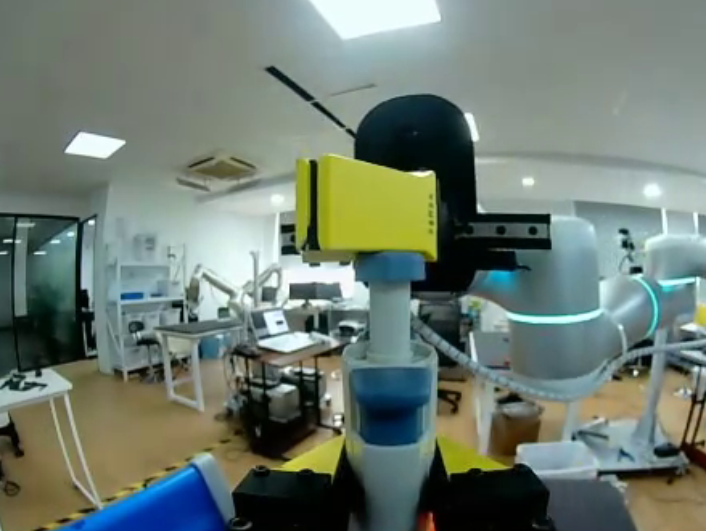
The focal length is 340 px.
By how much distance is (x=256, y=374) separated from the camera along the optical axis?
110.52 inches

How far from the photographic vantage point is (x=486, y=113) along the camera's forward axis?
2.594 meters

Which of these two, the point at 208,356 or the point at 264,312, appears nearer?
the point at 264,312

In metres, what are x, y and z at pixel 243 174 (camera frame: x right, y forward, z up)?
(-1.460, 4.288, 1.231)

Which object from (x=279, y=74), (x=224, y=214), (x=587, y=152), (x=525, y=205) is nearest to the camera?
(x=279, y=74)

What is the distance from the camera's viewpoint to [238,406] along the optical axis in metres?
2.632

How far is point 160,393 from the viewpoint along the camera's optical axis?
10.161 ft

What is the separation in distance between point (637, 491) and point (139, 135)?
15.902 ft

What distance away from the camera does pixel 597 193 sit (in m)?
3.938

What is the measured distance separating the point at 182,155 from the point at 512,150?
3.659m

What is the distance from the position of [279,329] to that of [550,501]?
6.997ft

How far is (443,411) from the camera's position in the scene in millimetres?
2794

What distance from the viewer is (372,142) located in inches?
7.25

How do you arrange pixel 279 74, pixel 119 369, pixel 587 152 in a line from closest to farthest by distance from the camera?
pixel 279 74, pixel 587 152, pixel 119 369

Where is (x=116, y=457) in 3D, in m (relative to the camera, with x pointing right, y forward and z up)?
(-1.727, 1.691, -1.250)

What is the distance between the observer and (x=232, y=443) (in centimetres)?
216.2

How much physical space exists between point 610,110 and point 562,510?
2900mm

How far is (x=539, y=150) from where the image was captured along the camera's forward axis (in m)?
3.181

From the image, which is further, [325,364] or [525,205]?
[525,205]

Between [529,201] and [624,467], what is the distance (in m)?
4.319

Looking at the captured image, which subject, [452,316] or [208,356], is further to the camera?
[208,356]

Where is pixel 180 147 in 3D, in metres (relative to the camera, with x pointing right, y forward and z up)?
(-1.859, 3.198, 1.314)

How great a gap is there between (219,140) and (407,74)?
79.97 inches
